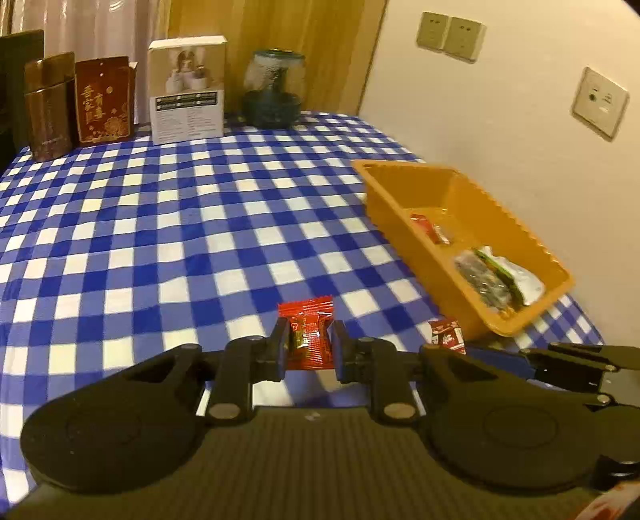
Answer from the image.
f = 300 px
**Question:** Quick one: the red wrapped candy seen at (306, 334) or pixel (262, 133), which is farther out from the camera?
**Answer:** pixel (262, 133)

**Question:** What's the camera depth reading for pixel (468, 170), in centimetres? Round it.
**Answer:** 51

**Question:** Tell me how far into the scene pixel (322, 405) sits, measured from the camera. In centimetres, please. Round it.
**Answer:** 20

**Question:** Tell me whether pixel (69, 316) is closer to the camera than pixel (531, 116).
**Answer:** Yes.

